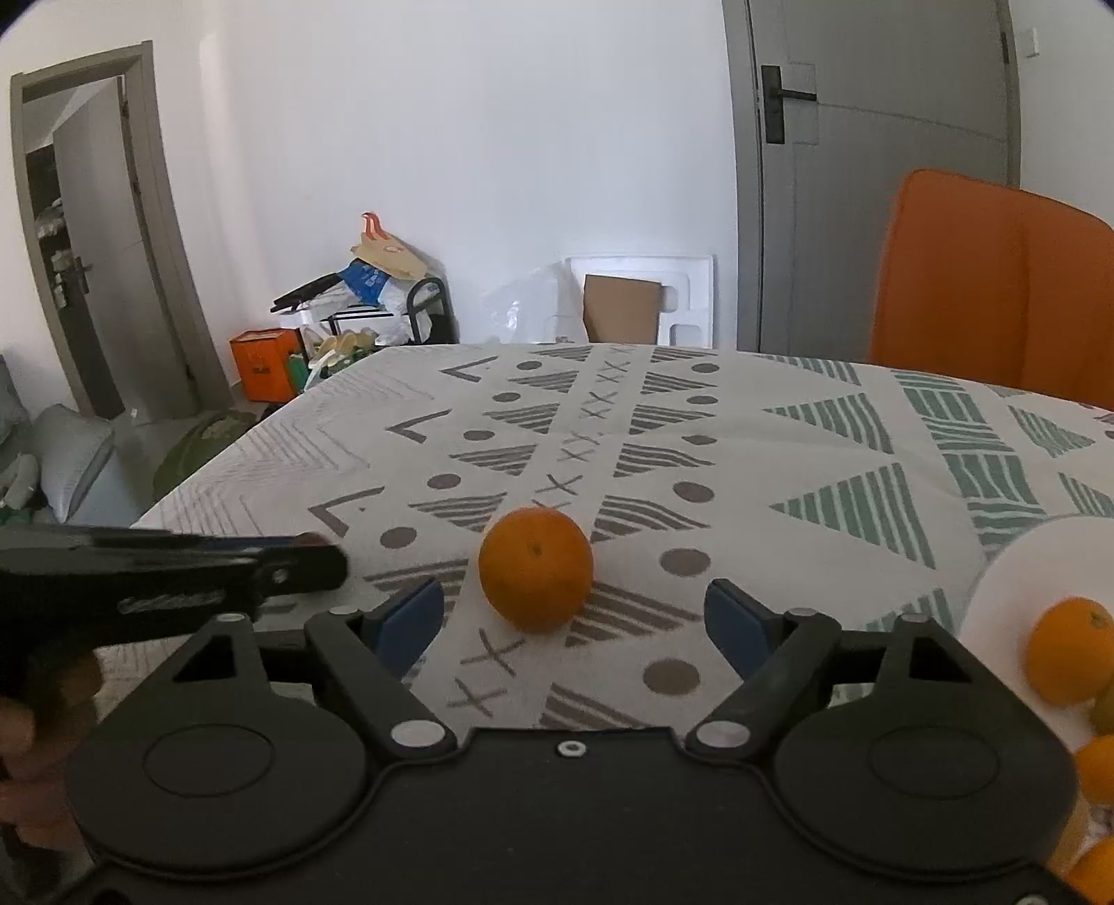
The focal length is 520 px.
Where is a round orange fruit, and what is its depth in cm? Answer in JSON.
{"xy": [536, 567], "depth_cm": 17.2}
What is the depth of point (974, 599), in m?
0.120
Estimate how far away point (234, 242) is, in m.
1.961
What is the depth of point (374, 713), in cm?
5.9
